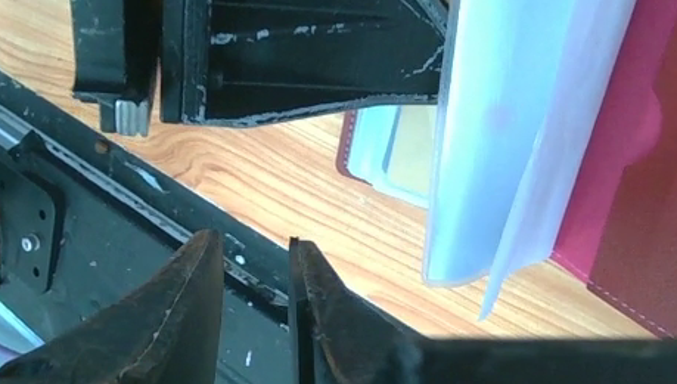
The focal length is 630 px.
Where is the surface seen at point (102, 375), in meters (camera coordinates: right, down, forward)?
(-0.026, 0.020, 0.068)

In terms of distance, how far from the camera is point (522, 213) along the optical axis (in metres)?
0.17

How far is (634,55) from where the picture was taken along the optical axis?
0.18 m

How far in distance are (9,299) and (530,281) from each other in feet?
1.09

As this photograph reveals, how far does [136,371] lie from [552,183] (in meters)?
0.14

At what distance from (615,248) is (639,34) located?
0.205 feet

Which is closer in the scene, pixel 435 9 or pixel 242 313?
pixel 435 9

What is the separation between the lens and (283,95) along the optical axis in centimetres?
16.0

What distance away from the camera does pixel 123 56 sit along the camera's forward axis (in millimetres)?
122

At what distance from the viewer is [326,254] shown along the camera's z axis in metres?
0.27

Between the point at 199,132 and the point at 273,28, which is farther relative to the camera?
the point at 199,132

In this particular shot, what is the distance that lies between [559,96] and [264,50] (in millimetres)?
76

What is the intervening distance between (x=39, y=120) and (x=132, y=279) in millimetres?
111

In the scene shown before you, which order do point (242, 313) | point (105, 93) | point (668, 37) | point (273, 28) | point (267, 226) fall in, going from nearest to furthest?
1. point (105, 93)
2. point (273, 28)
3. point (668, 37)
4. point (267, 226)
5. point (242, 313)

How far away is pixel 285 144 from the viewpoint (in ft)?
0.86

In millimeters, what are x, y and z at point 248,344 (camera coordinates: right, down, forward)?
(-43, 72, 301)

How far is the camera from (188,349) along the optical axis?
104 mm

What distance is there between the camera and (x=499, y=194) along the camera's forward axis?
6.78 inches

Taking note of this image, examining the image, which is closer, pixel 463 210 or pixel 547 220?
pixel 463 210

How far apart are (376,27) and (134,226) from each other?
8.25 inches

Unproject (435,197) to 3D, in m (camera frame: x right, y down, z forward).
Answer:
(0.024, 0.001, 0.164)

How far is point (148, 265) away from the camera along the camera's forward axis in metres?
0.32

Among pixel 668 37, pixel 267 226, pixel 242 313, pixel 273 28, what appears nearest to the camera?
pixel 273 28
